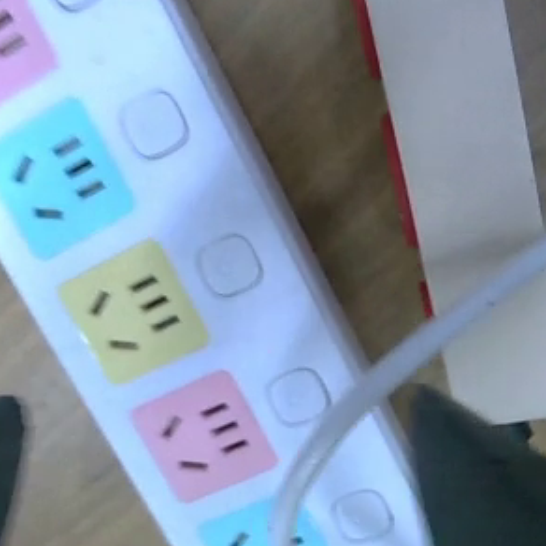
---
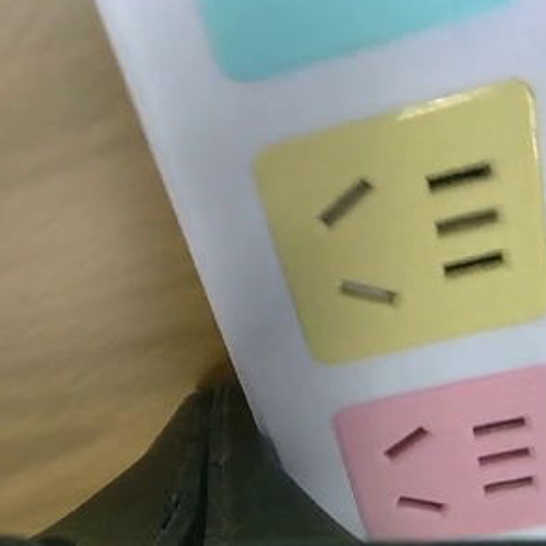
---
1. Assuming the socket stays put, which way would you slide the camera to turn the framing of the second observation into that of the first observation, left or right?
right
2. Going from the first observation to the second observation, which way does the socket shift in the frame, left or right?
right
